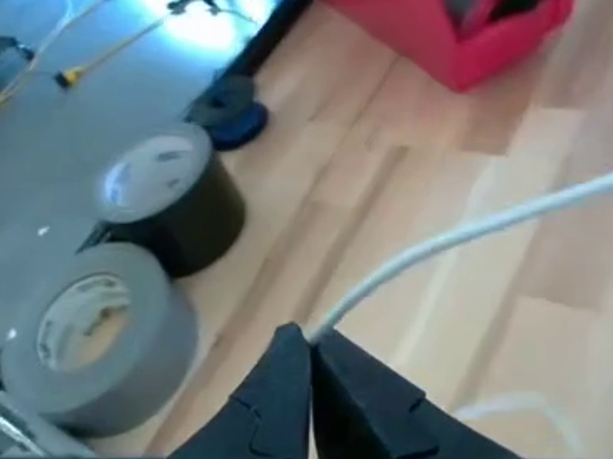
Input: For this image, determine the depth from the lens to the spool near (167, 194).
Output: 40.0 cm
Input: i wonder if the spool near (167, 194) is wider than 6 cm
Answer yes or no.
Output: yes
